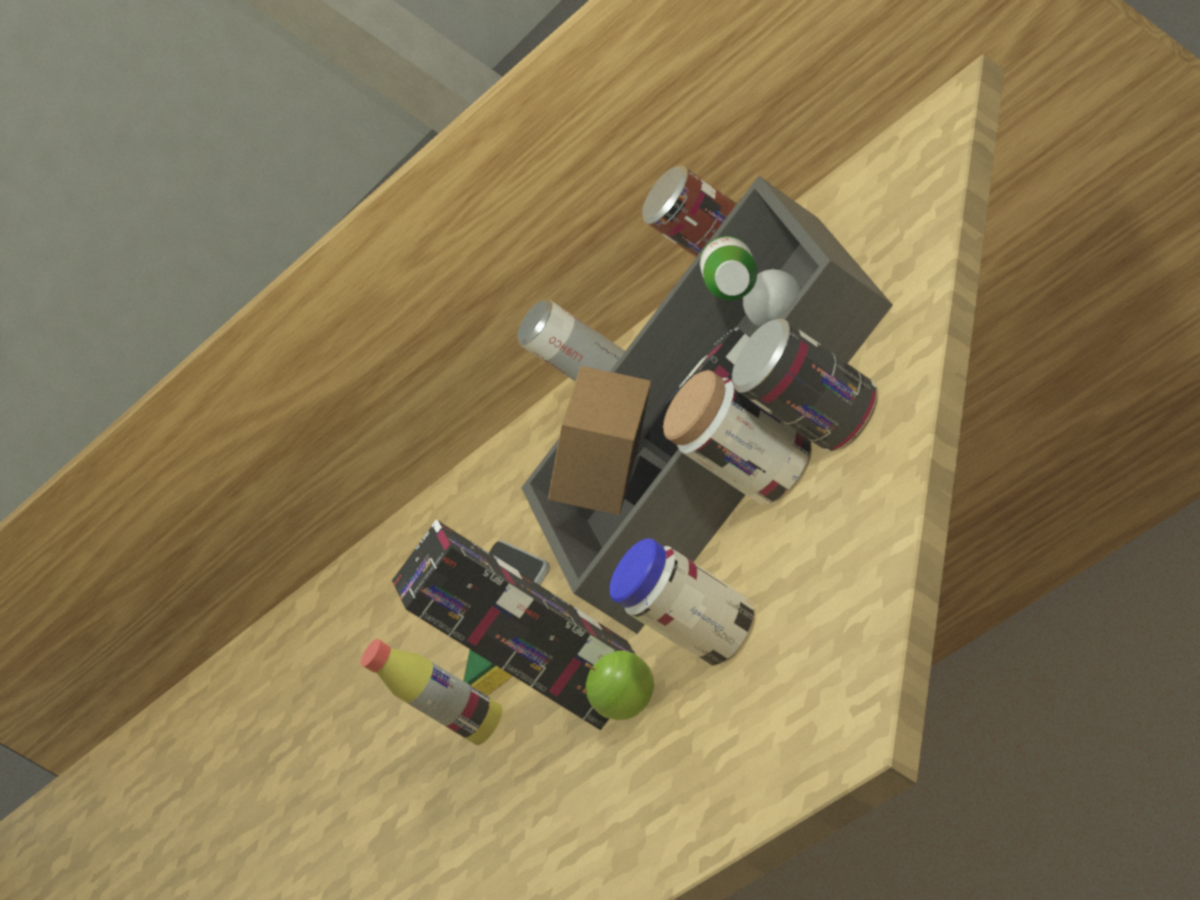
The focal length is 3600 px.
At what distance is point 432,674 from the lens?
3.39 metres

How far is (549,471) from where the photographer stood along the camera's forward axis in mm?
3471

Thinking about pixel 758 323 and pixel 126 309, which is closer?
pixel 758 323

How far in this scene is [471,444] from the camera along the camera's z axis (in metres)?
4.12

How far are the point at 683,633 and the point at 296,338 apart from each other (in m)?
1.09

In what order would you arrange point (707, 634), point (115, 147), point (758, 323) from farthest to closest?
1. point (115, 147)
2. point (758, 323)
3. point (707, 634)

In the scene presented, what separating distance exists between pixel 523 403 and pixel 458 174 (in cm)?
34.8

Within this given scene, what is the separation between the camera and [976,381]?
391.9 cm

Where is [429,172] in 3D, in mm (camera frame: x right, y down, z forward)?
(-181, -294, 3818)

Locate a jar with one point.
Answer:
[736,438]

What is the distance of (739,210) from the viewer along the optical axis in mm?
3414

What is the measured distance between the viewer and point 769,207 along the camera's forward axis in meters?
3.42

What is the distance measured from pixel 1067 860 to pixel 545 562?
71.0cm

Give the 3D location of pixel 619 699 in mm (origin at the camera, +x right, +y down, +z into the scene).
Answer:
(17, 218, 3149)

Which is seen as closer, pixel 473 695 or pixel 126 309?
pixel 473 695

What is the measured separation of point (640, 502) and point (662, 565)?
0.19 m

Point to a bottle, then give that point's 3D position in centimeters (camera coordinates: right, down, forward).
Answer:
(434, 691), at (-15.6, 22.8, 339.1)

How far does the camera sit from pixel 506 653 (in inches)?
125.26

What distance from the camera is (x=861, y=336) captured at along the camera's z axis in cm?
321.3
